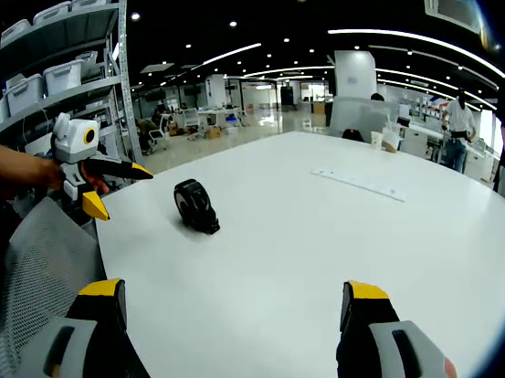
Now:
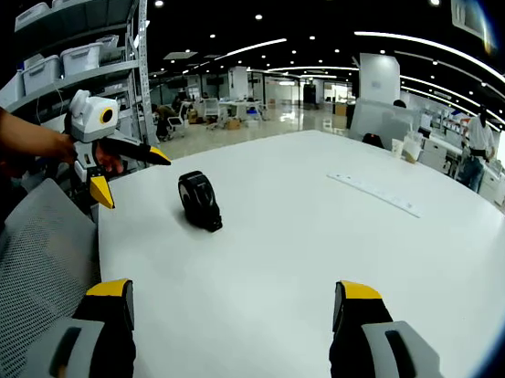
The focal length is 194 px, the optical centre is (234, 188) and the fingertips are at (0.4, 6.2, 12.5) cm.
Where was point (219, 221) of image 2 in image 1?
[216, 223]
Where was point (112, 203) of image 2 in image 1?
[108, 215]
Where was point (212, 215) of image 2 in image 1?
[209, 219]
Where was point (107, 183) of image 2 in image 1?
[100, 198]
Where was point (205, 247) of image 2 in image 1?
[204, 251]
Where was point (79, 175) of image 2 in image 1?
[70, 194]
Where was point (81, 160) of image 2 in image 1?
[70, 179]
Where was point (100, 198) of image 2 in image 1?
[95, 213]
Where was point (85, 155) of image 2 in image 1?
[73, 175]
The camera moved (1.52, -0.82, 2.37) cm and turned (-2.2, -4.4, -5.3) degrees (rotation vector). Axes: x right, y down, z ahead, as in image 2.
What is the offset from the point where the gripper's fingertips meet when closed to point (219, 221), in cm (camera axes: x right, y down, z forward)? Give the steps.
Match in image 1: (216, 223)
Lens distortion: small
With the camera's turn undone = (216, 223) rotated by (2.2, 4.4, 5.3) degrees = (228, 214)
Disparity in x = 228 − 219 = 9 px, too small to triangulate
Estimated depth ≈ 33.3 cm
Right of the camera = (x − centre x) × depth ÷ focal length = (219 − 234) × 33.3 ÷ 194 = -2.6 cm
Down from the camera = (y − centre y) × depth ÷ focal length = (221 − 188) × 33.3 ÷ 194 = 5.7 cm
From the fingertips = (right, down, depth) − fingertips = (-2.6, 5.7, 33.3) − (0.4, 6.2, 12.5) = (-3.0, -0.5, 20.8) cm
Would the fingertips close on that exact spot? no
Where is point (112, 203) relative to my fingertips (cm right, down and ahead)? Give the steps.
Match in image 1: (108, 215)
Lens distortion: too large to triangulate
Estimated depth ≈ 20.3 cm
Right of the camera ≈ -14.9 cm
Down from the camera ≈ 1.8 cm
From the fingertips = (right, down, depth) − fingertips = (-14.9, 1.8, 20.3) − (0.4, 6.2, 12.5) = (-15.3, -4.4, 7.8) cm
Would the fingertips close on that exact spot? no
